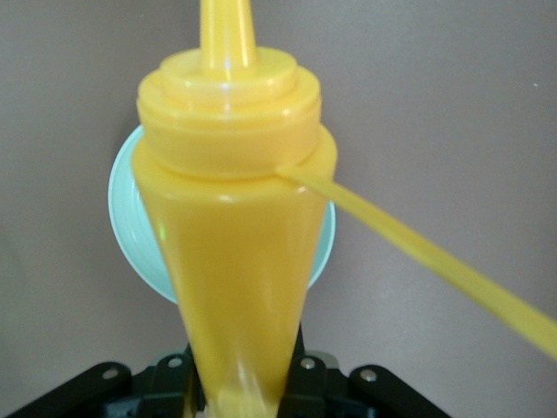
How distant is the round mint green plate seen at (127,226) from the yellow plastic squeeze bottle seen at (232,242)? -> 286mm
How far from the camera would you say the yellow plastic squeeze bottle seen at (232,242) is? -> 73mm
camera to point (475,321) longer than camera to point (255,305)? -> yes
